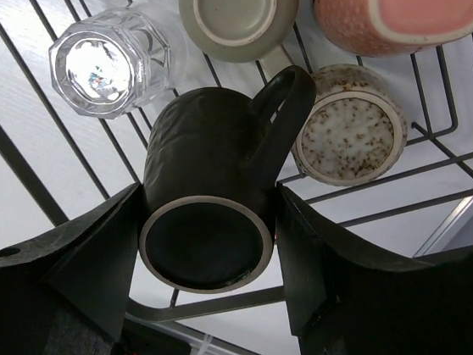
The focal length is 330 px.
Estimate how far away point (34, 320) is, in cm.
6.1
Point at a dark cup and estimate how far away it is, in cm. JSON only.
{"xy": [218, 152], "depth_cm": 12.8}
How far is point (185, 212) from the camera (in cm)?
11.6
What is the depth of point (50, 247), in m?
0.078
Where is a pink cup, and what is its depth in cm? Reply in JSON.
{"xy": [386, 2], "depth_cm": 11.7}
